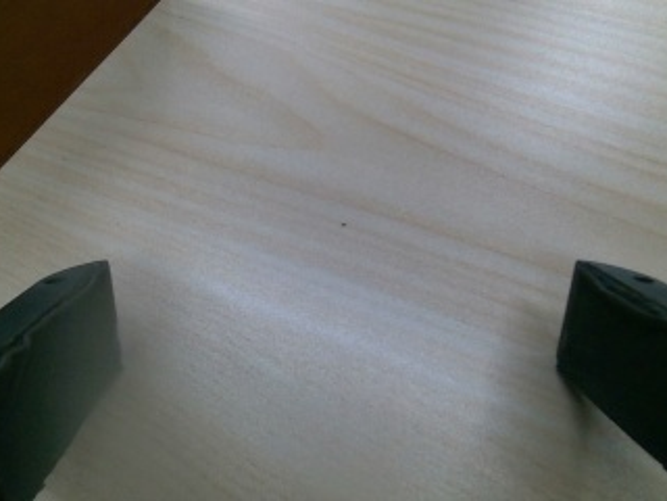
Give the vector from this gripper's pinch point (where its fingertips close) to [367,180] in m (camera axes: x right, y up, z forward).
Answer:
(0.009, 0.025, 0.008)

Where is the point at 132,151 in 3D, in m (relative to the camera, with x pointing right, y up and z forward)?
(-0.056, 0.028, 0.122)

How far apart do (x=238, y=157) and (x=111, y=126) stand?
0.039 meters

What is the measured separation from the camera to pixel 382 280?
10.8cm

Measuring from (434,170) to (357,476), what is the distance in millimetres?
77

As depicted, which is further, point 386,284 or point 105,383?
point 386,284

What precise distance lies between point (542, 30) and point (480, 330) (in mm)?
106

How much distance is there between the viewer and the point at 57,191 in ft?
0.378

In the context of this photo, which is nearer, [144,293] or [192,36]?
[144,293]

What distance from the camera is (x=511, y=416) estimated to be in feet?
0.316

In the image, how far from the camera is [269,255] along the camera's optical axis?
110 millimetres

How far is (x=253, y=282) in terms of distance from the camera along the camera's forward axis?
106 millimetres

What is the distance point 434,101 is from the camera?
13.4cm

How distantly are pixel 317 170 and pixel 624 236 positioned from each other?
78mm

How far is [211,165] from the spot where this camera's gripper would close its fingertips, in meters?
0.045

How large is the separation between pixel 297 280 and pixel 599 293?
0.060m

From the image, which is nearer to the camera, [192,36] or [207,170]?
[207,170]

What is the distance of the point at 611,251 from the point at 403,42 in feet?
0.280

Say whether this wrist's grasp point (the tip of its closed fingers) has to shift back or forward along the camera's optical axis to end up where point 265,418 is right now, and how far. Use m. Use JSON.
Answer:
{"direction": "back", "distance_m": 0.019}

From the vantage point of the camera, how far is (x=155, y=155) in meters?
0.121

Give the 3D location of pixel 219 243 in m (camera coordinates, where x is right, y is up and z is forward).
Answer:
(-0.028, 0.002, 0.111)

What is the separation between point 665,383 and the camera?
0.067m

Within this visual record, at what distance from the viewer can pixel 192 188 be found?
11.7 centimetres

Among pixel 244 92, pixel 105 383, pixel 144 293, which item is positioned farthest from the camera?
pixel 244 92

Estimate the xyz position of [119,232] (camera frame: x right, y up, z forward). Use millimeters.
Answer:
(-54, 5, 111)

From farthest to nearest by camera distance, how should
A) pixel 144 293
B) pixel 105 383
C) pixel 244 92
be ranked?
pixel 244 92 → pixel 144 293 → pixel 105 383

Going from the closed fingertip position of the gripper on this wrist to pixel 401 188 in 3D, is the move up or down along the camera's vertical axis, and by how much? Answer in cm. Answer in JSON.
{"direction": "up", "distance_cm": 2.2}
